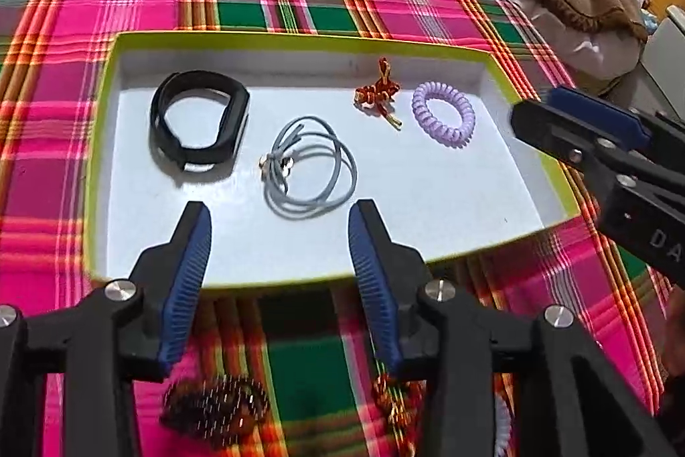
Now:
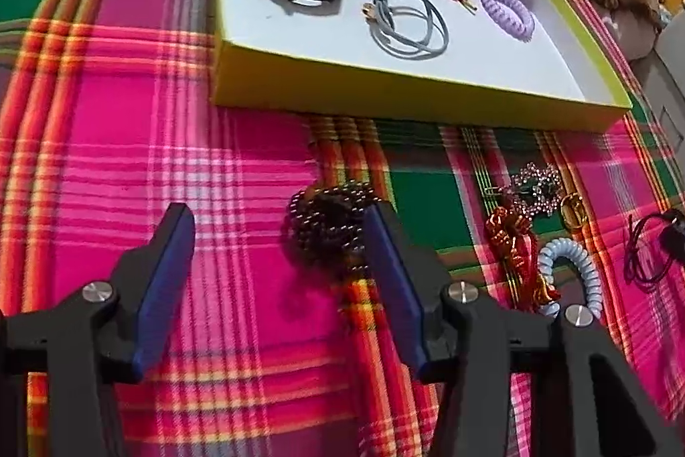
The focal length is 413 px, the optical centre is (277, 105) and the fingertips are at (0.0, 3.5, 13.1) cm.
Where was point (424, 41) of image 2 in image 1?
[324, 194]
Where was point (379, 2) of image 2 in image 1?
[271, 160]
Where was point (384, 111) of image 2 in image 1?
[262, 293]
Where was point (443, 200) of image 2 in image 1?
[324, 370]
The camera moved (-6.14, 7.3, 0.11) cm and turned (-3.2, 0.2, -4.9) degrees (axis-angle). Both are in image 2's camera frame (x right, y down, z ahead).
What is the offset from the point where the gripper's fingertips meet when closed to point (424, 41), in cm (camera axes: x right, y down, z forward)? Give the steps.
Same point in image 1: (324, 194)
Lens distortion: small
With the camera's turn undone = (324, 194) rotated by (3.2, -0.2, 4.9) degrees = (315, 174)
Parallax in y = 174 − 41 = 133 px
Pixels from centre = 174 − 105 = 69 px
Depth = (focal length × move down − pixels from centre × move ahead) ÷ parallax = (413 × 7.3 − 69 × 0.11) ÷ 133 = (3014.9 − 7.59) ÷ 133 = 3007.31 ÷ 133 = 22.6 cm
Right of the camera ≈ 8.5 cm
Down from the camera ≈ -3.7 cm
Offset = (right, down, depth) − fingertips = (8.5, -3.7, 22.6) − (0.0, 3.5, 13.1) = (8.5, -7.2, 9.5) cm
Between the fingers? no
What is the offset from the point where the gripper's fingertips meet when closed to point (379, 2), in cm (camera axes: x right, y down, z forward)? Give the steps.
Same point in image 1: (271, 160)
Lens distortion: small
With the camera's turn undone = (271, 160) rotated by (3.2, -0.2, 4.9) degrees = (266, 136)
Parallax in y = 136 − 2 = 134 px
Pixels from centre = 136 − 105 = 31 px
Depth = (focal length × move down − pixels from centre × move ahead) ÷ parallax = (413 × 7.3 − 31 × 0.11) ÷ 134 = (3014.9 − 3.41) ÷ 134 = 3011.49 ÷ 134 = 22.5 cm
Right of the camera ≈ 5.8 cm
Down from the camera ≈ -5.9 cm
Offset = (right, down, depth) − fingertips = (5.8, -5.9, 22.5) − (0.0, 3.5, 13.1) = (5.8, -9.4, 9.4) cm
Between the fingers? no
